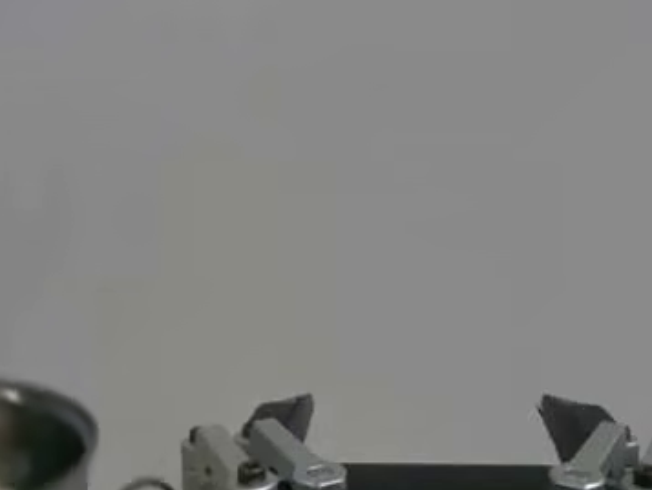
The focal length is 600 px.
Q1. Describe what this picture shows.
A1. A mostly empty, plain backdrop fills the view, with two metal fingers with dark tips at the bottom and part of a shiny, round-rimmed metal container in the lower left corner.

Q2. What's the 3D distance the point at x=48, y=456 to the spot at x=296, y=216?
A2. 10 inches

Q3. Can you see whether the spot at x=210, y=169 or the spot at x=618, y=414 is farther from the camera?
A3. the spot at x=210, y=169

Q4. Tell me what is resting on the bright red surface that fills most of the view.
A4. The surface is grey, not red.

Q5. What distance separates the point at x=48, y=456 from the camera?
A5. 15 inches

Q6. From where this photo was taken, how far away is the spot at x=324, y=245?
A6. 20 inches

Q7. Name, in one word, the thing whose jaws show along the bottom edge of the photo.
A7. Gripper

